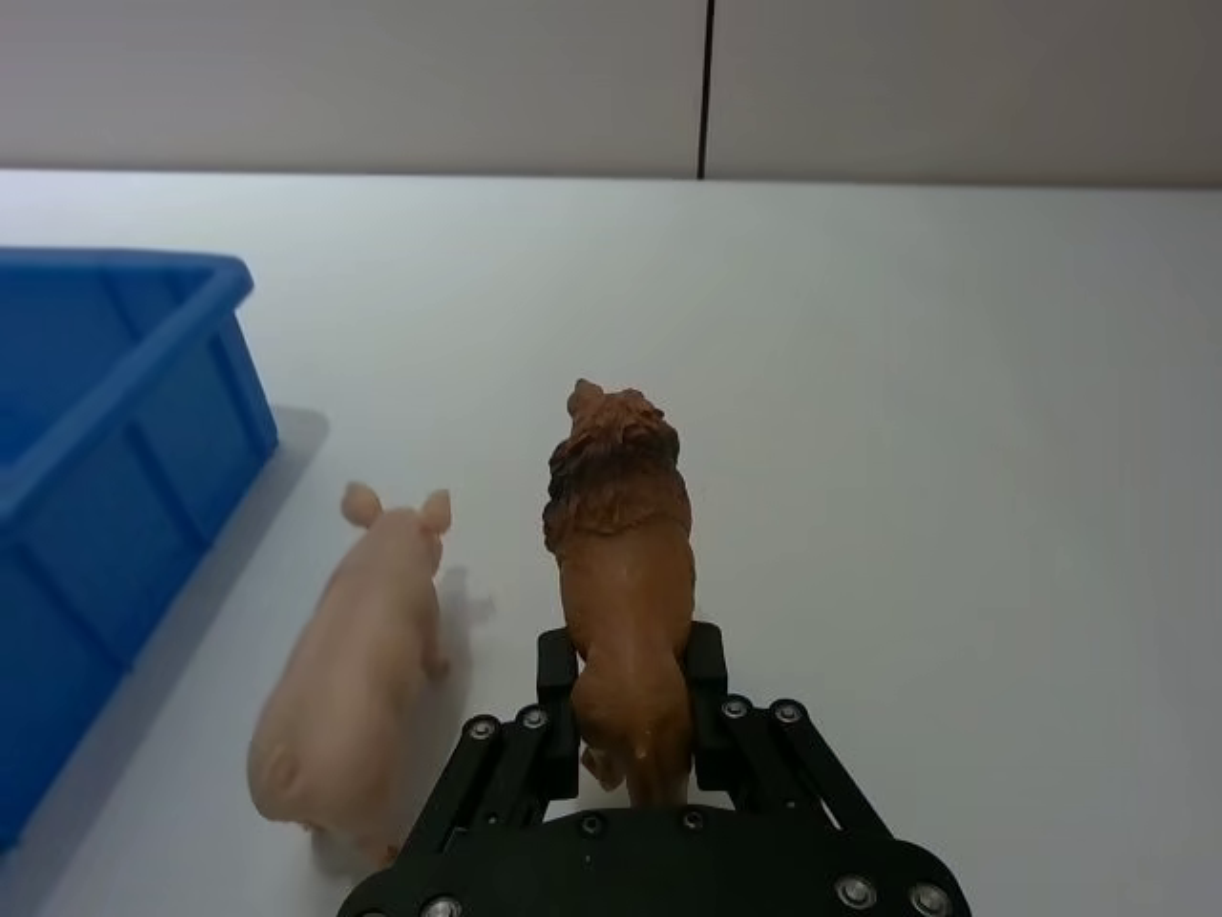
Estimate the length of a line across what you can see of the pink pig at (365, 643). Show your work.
True size ≈ 8.2 cm
Edges: (315, 829), (403, 508)
Size in the image = √((403 − 315)² + (829 − 508)²) = 333 px
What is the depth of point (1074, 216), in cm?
41.8
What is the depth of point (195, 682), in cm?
21.3
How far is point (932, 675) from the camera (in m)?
0.211
